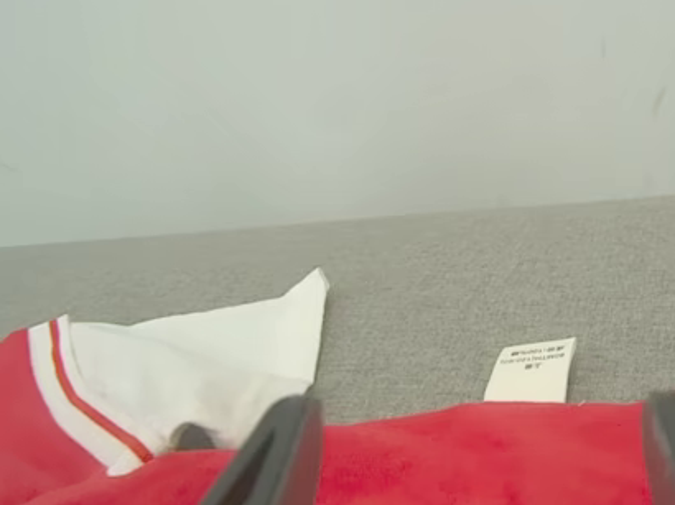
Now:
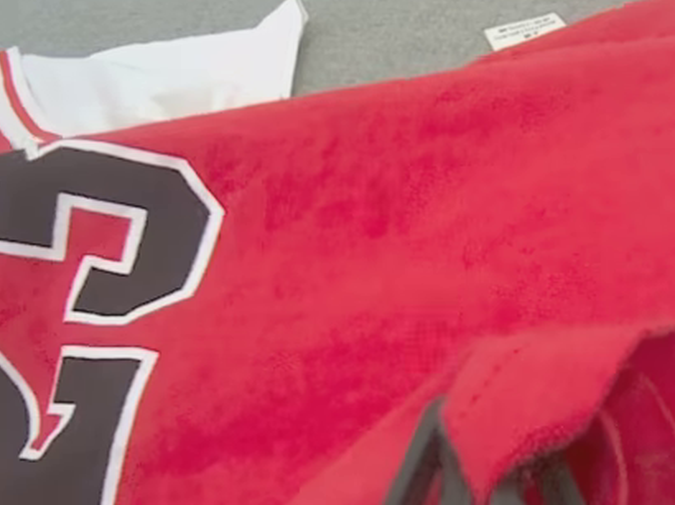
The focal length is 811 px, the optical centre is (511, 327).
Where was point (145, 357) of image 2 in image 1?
out of view
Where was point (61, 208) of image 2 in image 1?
moved
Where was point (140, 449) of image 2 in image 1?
out of view
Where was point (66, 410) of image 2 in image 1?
out of view
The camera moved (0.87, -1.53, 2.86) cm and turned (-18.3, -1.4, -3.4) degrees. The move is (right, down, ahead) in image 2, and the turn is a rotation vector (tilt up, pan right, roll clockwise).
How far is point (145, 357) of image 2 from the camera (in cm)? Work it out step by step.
In image 1: out of view, so can't triangulate
Estimated depth ~ 16.6 cm
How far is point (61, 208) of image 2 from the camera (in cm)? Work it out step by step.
In image 1: it moved, so can't triangulate
Estimated depth ~ 17.6 cm
